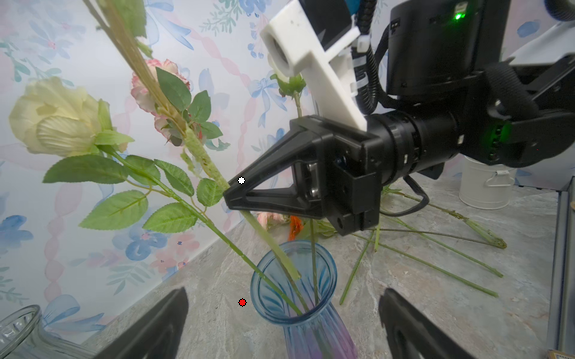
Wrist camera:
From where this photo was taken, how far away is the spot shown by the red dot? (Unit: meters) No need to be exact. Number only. 0.48
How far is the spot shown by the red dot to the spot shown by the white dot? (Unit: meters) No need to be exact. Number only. 0.42
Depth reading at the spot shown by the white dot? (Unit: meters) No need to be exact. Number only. 0.15
